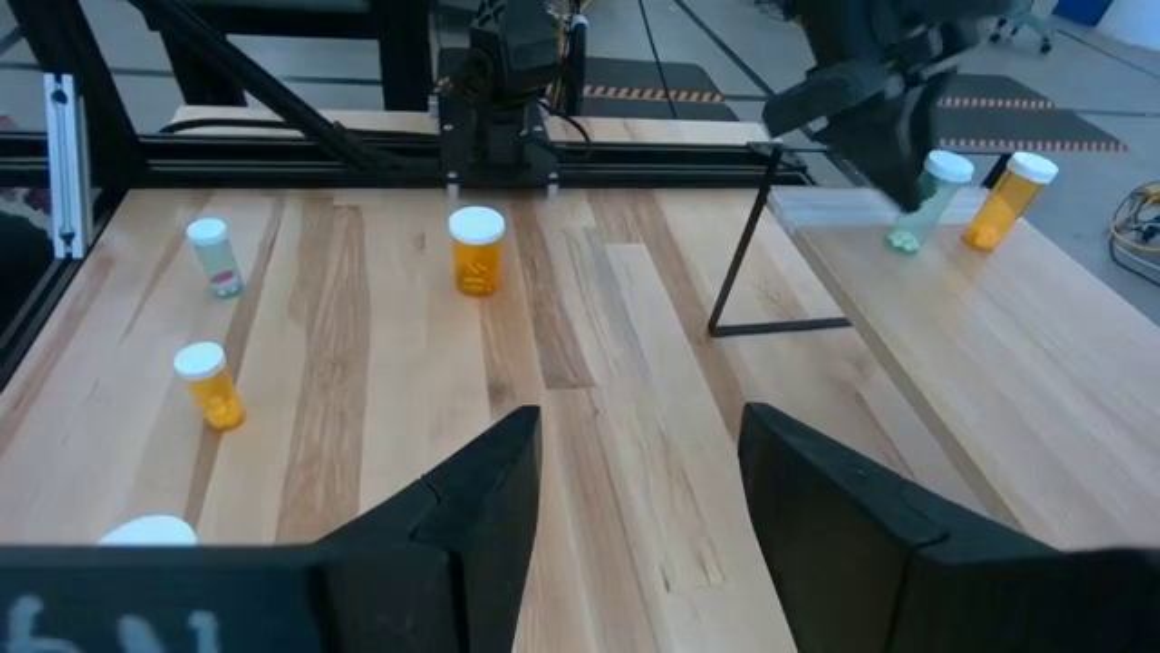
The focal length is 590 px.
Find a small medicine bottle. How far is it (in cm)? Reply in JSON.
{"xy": [1034, 171], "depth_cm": 36.2}
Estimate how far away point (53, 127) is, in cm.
48.6
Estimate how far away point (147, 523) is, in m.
0.277
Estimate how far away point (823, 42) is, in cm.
34.2
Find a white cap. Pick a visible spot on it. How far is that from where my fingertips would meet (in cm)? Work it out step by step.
Where the fingertips would meet: at (646, 430), depth: about 10.9 cm
White cap: at (477, 227), depth: about 48.4 cm
Forward = object depth - fingertip depth = 48.4 - 10.9 = 37.5 cm
Right of the fingertips: about -10.2 cm
Down from the fingertips: about -10.2 cm
Total distance = sqrt(forward^2 + right^2 + down^2) = sqrt(37.5^2 + (-10.2)^2 + (-10.2)^2) = 40.2 cm
